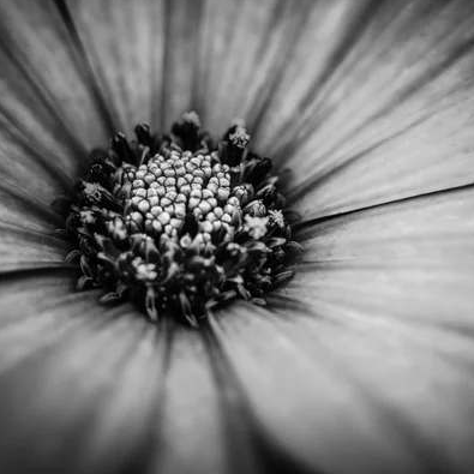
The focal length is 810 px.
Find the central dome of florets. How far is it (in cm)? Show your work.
Location: (180, 221)
Edge pixels: (70, 214), (291, 231)
Size in the image = sqrt((291 - 70)**2 + (231 - 214)**2) = 222 px
Actual size ~ 1.3 cm
Distance = focal length * actual size / size in the image = 810 * 1.3 / 222 = 4.7 cm
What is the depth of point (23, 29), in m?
0.050
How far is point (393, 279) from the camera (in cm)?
4.4
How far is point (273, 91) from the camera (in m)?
0.054
